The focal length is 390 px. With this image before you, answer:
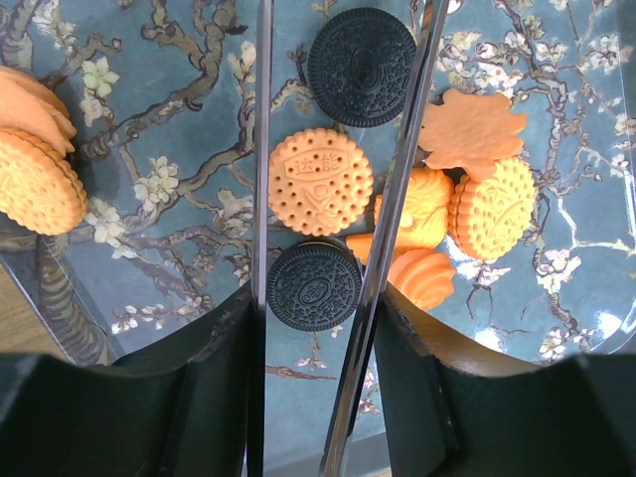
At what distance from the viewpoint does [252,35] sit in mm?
163

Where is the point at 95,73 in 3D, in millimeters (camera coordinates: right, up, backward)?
(-97, 72, -165)

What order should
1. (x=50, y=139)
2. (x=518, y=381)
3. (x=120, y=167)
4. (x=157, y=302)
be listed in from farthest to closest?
(x=157, y=302), (x=120, y=167), (x=50, y=139), (x=518, y=381)

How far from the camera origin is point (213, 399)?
80 mm

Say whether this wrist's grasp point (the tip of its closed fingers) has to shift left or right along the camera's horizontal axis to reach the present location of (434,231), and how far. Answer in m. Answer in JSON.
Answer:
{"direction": "right", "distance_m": 0.052}

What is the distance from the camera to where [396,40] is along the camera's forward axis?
0.508 feet

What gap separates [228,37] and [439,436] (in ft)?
0.542

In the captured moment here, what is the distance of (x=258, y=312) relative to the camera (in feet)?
0.430

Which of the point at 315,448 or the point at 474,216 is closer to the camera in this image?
the point at 474,216

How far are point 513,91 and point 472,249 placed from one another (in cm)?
7.5

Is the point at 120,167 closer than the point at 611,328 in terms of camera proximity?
Yes

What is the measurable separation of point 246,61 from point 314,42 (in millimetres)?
31

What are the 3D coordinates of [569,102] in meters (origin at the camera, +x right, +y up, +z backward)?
(0.115, 0.064, -0.178)

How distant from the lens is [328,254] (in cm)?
18.0

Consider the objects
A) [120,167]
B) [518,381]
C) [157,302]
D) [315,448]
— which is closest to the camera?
[518,381]

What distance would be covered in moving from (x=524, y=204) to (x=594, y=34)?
3.13 inches

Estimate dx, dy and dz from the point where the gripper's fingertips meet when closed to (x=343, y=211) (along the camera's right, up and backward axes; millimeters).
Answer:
(12, 31, -26)

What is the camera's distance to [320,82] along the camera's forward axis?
158 millimetres

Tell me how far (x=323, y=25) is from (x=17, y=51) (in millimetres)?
129

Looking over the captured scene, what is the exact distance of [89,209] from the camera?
184 mm

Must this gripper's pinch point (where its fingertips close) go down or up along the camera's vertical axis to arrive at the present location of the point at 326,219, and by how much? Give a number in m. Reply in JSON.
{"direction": "up", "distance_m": 0.028}

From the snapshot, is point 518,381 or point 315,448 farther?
point 315,448

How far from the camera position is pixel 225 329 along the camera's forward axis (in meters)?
0.095

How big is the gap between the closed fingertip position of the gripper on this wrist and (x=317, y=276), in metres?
0.034

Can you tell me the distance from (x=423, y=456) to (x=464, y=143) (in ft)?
0.399

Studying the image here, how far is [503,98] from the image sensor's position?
16.0 centimetres

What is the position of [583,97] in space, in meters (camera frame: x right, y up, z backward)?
(0.121, 0.066, -0.178)
